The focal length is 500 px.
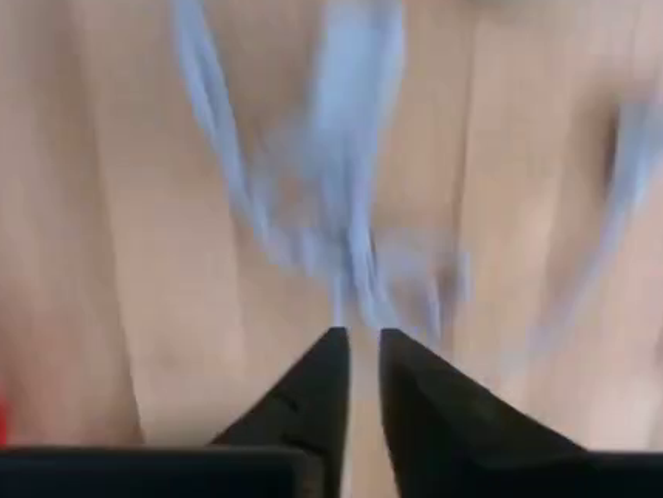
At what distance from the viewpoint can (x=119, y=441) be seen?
0.202 meters

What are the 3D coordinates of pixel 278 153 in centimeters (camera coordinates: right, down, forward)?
(-1.9, -3.4, 17.9)

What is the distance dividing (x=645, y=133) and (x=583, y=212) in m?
0.041

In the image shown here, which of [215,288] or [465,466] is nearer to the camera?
[465,466]

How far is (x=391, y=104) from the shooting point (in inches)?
7.24

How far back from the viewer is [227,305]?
194 millimetres

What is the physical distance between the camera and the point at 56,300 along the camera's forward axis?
6.97 inches

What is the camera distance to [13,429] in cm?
18.9

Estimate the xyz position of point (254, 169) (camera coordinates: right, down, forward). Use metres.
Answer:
(-0.028, -0.028, 0.179)

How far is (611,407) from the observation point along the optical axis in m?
0.272

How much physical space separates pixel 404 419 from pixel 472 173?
135 mm

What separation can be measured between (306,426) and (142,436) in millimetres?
169

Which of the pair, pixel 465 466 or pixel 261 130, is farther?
pixel 261 130

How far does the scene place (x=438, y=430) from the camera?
2.93 inches

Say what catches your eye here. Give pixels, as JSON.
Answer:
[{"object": "pale coiled cable", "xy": [351, 212]}]

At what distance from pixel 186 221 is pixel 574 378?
208 mm

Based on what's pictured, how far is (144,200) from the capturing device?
6.82 inches

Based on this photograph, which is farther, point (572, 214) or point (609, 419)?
point (609, 419)
